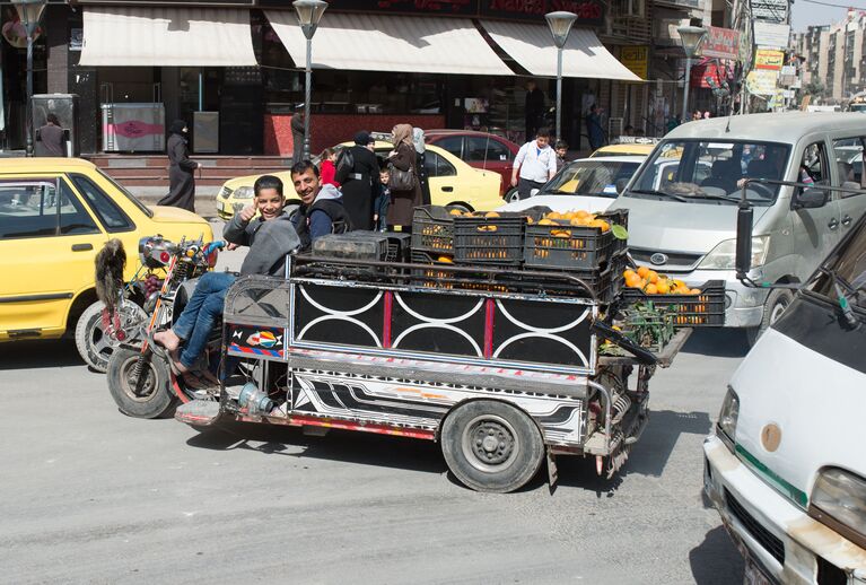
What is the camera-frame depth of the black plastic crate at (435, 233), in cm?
663.7
